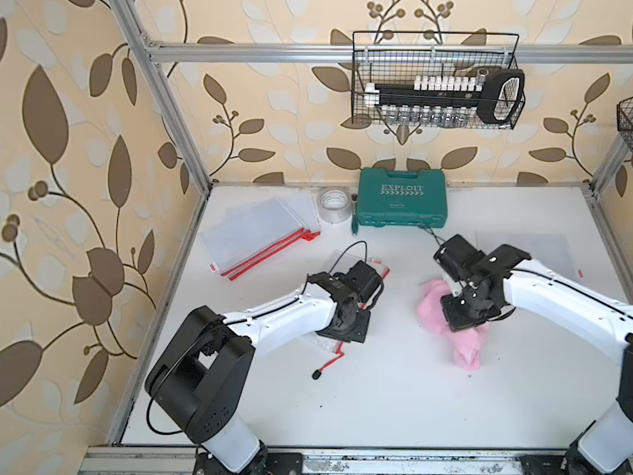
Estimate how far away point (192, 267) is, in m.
1.08
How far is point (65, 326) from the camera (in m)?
0.73
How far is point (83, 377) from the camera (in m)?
0.77
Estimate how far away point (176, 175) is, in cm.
114.3
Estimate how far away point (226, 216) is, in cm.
115.6
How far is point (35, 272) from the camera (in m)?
0.65
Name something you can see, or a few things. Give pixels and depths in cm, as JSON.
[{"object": "clear tape roll", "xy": [334, 205], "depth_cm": 117.8}, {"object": "stack of mesh document bags", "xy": [236, 245], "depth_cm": 108.7}, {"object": "black socket holder rail", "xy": [424, 100], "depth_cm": 85.7}, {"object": "green plastic tool case", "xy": [386, 198], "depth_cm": 113.5}]
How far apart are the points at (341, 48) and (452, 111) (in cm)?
28.6
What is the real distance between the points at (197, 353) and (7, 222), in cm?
37.9
